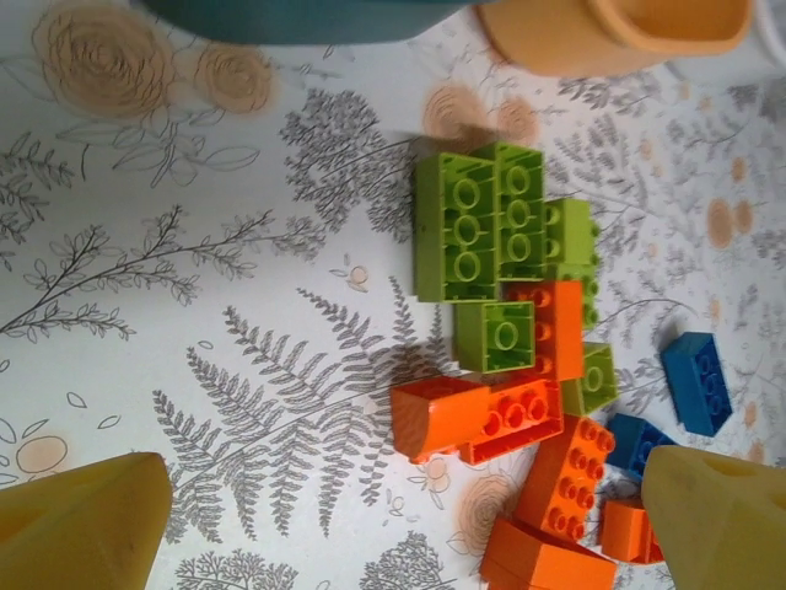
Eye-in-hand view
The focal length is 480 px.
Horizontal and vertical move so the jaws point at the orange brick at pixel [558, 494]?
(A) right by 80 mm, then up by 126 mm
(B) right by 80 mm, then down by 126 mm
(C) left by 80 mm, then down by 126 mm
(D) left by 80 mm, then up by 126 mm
B
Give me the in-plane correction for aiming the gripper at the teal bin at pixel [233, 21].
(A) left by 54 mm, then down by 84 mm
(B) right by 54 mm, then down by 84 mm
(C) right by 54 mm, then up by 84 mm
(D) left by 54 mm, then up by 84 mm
D
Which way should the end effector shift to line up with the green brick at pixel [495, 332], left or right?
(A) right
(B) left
A
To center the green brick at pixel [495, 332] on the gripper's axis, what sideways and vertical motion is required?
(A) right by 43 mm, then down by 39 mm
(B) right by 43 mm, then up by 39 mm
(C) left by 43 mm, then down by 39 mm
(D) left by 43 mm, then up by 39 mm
A
